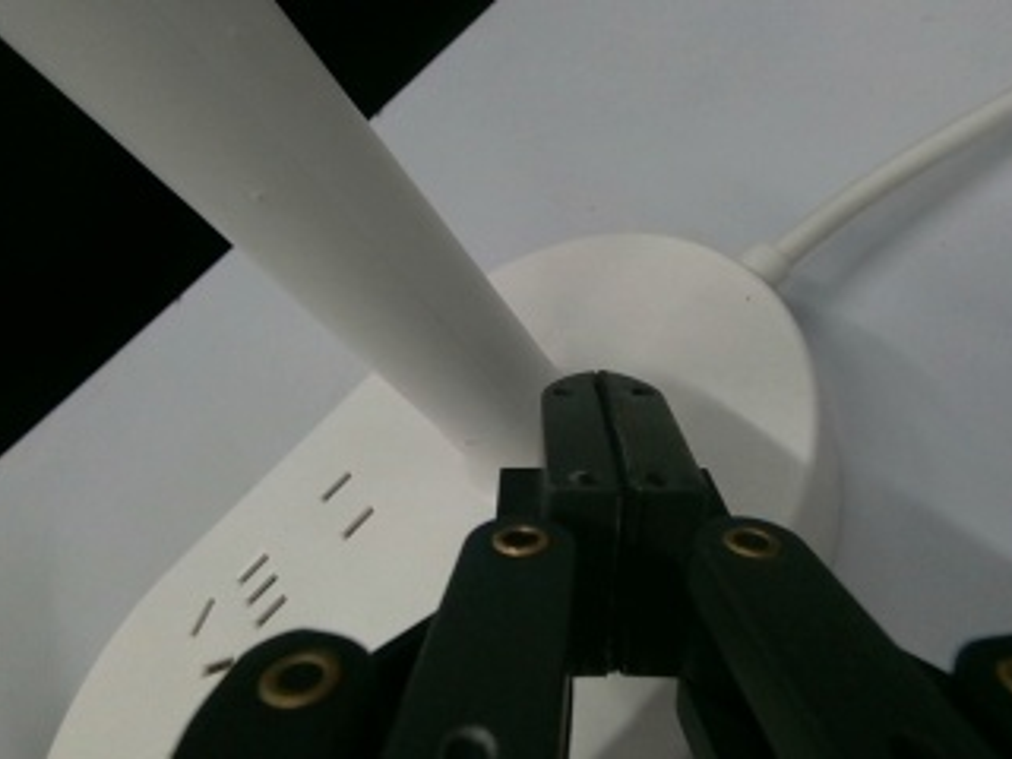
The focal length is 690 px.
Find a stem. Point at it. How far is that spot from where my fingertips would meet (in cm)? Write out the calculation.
Where the fingertips would meet: at (581, 419), depth: about 11.2 cm
Stem: at (336, 222), depth: about 8.2 cm
Forward = object depth - fingertip depth = 8.2 - 11.2 = -3.0 cm
Right of the fingertips: about -3.2 cm
Down from the fingertips: about -2.5 cm
Straight-line distance = sqrt(forward^2 + right^2 + down^2) = sqrt((-3.0)^2 + (-3.2)^2 + (-2.5)^2) = 5.0 cm
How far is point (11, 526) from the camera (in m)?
0.273
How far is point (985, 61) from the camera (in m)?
0.171
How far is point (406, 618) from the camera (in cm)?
10.7
